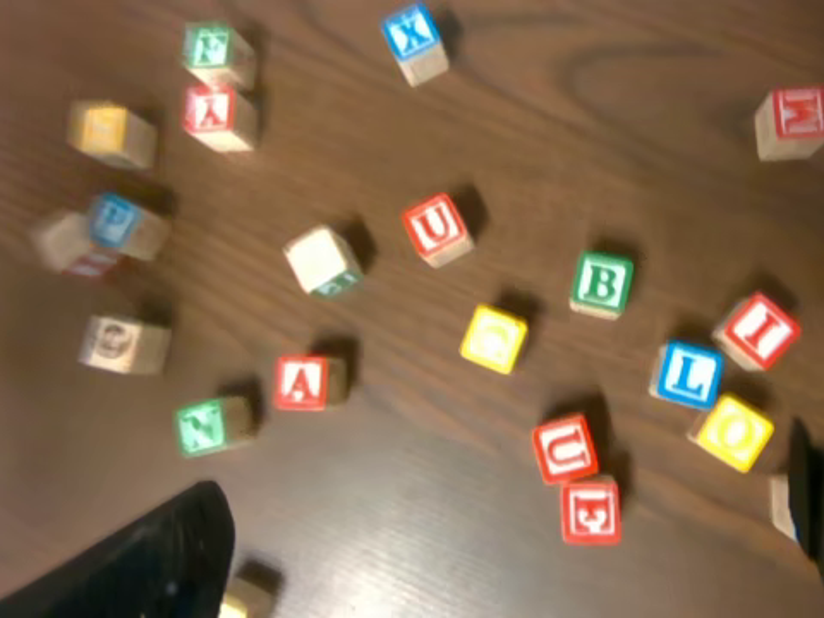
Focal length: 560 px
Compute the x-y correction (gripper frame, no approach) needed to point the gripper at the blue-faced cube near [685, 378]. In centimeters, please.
It's 10.0 centimetres right and 8.7 centimetres down in the gripper's frame.
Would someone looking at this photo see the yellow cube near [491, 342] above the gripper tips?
Yes.
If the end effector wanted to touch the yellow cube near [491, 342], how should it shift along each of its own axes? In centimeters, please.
Measured from the fingertips in gripper coordinates, the yellow cube near [491, 342] lies 0.4 centimetres left, 7.6 centimetres down and 20.4 centimetres forward.
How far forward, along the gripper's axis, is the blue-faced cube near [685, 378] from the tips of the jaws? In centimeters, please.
Roughly 18.3 centimetres.
